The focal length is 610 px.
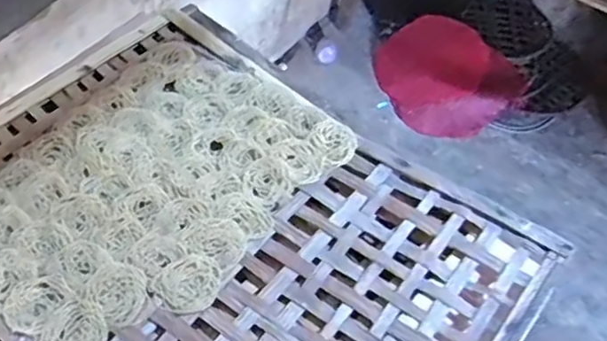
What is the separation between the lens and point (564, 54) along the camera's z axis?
1987 millimetres

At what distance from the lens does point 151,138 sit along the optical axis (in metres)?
0.818

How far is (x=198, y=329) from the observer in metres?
0.681

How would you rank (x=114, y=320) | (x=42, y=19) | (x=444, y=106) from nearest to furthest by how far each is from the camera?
(x=114, y=320)
(x=42, y=19)
(x=444, y=106)

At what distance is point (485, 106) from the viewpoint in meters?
1.807

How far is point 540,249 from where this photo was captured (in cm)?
77.2

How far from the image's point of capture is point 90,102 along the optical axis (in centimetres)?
83.2

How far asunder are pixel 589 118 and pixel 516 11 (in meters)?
0.415

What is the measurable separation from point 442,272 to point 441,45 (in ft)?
3.808

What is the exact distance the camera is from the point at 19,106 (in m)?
0.821

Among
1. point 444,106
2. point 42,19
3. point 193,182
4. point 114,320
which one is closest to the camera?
point 114,320

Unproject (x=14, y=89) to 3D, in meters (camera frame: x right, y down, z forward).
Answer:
(-0.467, -0.132, 0.942)

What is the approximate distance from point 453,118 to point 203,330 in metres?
1.285

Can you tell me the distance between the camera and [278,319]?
70.1 cm

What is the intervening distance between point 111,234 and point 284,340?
246mm

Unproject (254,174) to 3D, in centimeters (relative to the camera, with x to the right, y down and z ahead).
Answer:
(-6.5, 0.6, 79.9)

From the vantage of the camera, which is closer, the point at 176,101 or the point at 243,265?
the point at 243,265

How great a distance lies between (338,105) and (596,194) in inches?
27.23

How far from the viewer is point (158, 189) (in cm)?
77.0

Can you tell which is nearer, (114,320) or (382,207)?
(114,320)

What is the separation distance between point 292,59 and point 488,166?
65.1 centimetres

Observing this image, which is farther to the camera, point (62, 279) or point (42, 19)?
point (42, 19)

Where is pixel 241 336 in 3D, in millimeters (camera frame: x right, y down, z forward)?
(-71, 187, 681)
